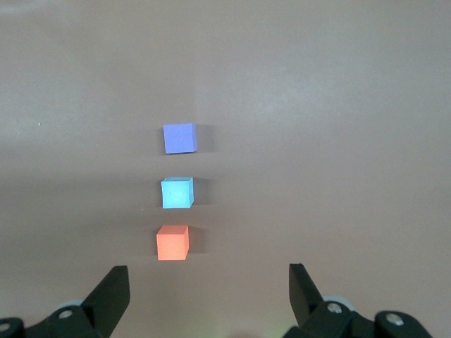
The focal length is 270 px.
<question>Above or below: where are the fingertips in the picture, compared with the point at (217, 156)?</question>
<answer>Below.</answer>
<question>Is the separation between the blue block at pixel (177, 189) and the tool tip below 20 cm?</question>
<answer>Nope.</answer>
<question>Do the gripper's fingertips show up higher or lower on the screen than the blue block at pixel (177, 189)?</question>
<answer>Lower.</answer>
